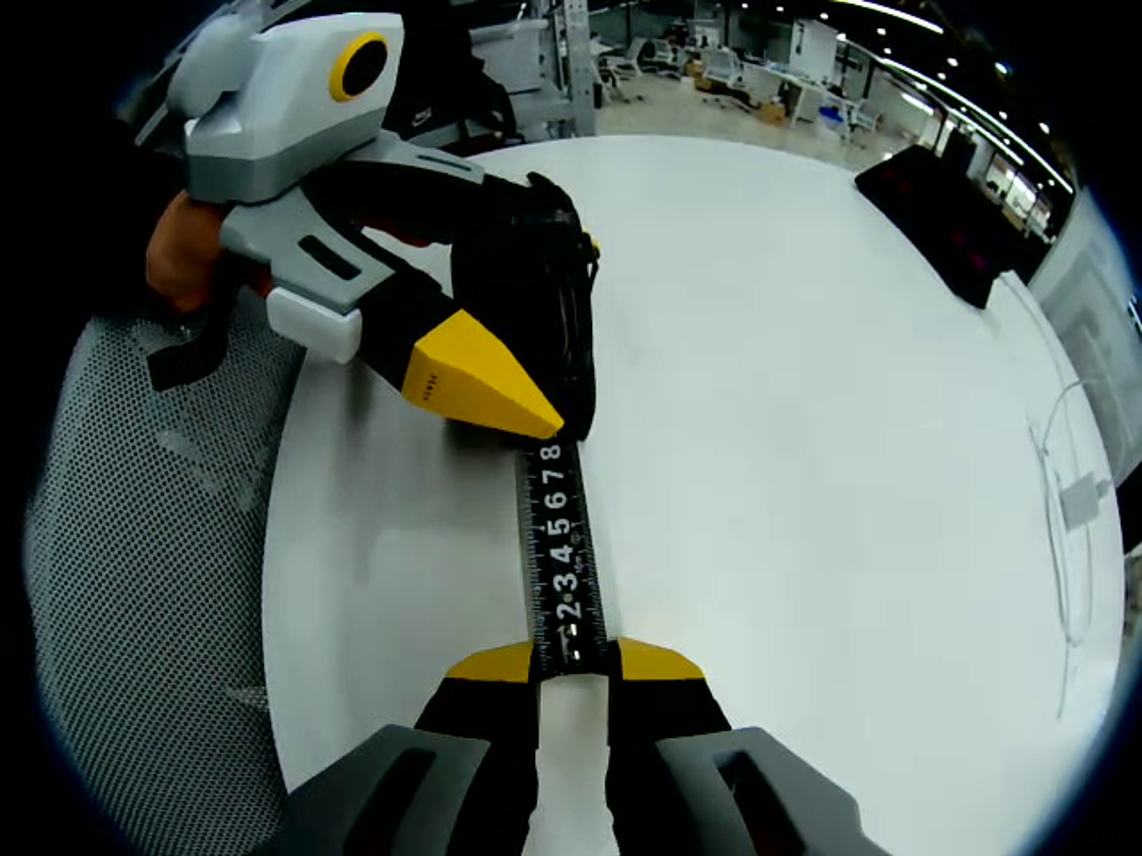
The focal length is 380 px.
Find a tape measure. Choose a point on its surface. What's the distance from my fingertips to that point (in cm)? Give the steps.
Where the fingertips would meet: at (584, 624), depth ≈ 12.5 cm
Tape measure: at (568, 628), depth ≈ 10.5 cm
Ahead = object depth - fingertip depth = 10.5 - 12.5 = -2.0 cm
Right of the fingertips ≈ -0.6 cm
Down from the fingertips ≈ -0.9 cm
Distance = sqrt(ahead^2 + right^2 + down^2) = sqrt((-2.0)^2 + (-0.6)^2 + (-0.9)^2) = 2.3 cm
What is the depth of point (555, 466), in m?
0.139
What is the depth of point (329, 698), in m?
0.114
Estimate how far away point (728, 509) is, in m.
0.140
